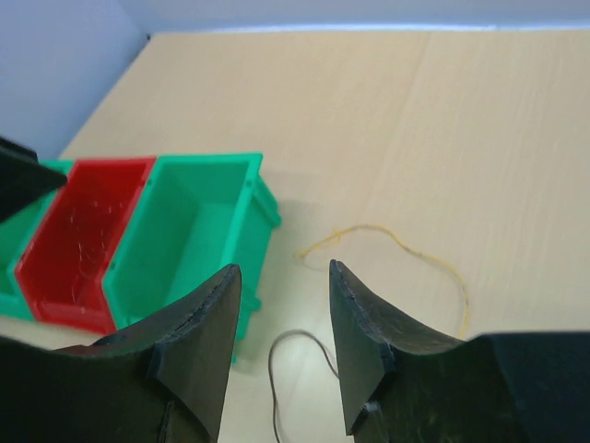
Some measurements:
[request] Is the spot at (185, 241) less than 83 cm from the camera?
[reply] Yes
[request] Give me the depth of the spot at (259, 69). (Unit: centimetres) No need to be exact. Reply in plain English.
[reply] Somewhere near 53 cm.
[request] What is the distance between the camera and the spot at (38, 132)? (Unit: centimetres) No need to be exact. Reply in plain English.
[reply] It's roughly 58 cm from the lens.
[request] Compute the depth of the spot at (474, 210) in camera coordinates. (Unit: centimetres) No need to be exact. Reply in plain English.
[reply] Around 33 cm.
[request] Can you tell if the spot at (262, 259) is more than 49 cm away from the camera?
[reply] No
